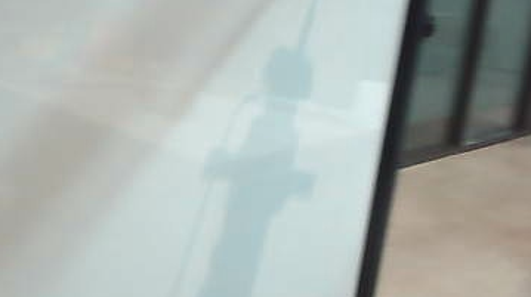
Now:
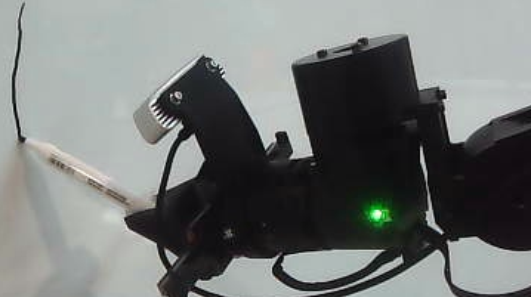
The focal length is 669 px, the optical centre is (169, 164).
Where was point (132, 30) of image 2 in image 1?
out of view
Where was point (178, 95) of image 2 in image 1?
moved
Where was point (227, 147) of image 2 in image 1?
moved
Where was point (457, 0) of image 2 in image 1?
out of view
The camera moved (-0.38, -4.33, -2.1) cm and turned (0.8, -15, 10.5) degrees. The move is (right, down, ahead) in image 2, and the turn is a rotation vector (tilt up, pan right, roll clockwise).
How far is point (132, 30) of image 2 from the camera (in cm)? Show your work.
Same point in image 1: out of view, so can't triangulate
Depth by eye ≈ 55.2 cm
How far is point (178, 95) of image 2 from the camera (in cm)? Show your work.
Same point in image 1: it moved, so can't triangulate
Depth by eye ≈ 39.8 cm
